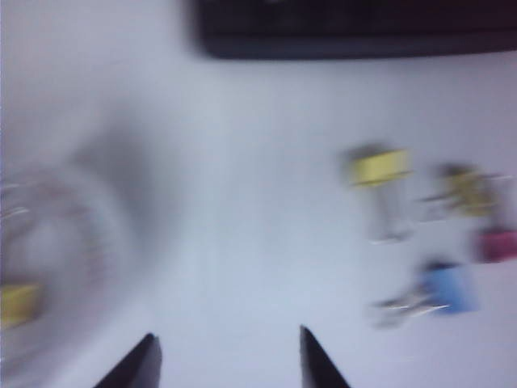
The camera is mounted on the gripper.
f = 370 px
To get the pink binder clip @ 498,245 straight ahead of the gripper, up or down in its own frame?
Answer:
down
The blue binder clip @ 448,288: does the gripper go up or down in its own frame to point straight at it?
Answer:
down
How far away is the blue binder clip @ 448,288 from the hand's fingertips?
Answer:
6.0 inches
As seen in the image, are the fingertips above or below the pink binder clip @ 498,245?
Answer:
below
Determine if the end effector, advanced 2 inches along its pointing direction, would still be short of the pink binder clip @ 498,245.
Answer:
yes
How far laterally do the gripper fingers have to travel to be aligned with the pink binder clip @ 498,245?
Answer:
right: 5.6 inches
